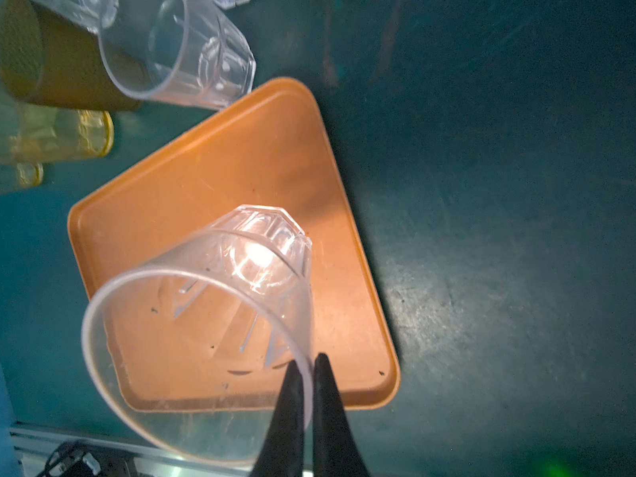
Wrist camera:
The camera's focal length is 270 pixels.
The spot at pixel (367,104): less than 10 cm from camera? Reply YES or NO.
NO.
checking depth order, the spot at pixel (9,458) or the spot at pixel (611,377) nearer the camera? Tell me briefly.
The spot at pixel (611,377) is nearer.
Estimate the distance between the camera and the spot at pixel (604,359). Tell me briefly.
The depth is 18.8 cm.
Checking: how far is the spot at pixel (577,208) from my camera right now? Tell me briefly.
Roughly 17.7 cm.
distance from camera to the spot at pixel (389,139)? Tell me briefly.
Depth: 20.4 cm.
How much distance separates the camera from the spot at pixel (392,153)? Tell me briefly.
Estimated at 20.5 cm.
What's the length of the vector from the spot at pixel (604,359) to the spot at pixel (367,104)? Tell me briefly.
I get 22.0 cm.
